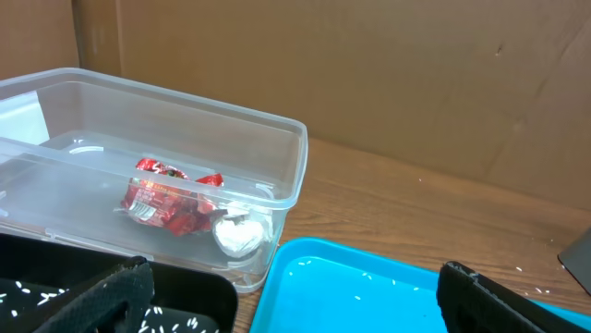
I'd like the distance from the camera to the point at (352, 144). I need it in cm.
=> About 62.9 cm.
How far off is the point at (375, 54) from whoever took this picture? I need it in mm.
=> About 542 mm.
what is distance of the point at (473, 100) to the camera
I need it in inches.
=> About 21.7 in.
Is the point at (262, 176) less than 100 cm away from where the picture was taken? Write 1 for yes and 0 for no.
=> 1
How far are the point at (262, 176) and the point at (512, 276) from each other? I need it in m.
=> About 0.356 m.
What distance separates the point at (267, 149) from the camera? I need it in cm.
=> About 40.3 cm.
